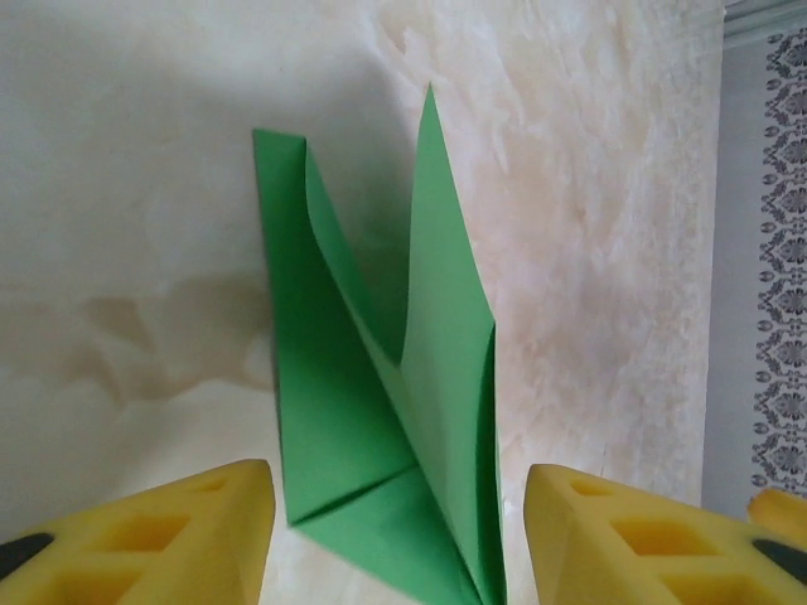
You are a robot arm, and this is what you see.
To be level with the folded green paper near (380, 417), the gripper must still advance 2 inches.
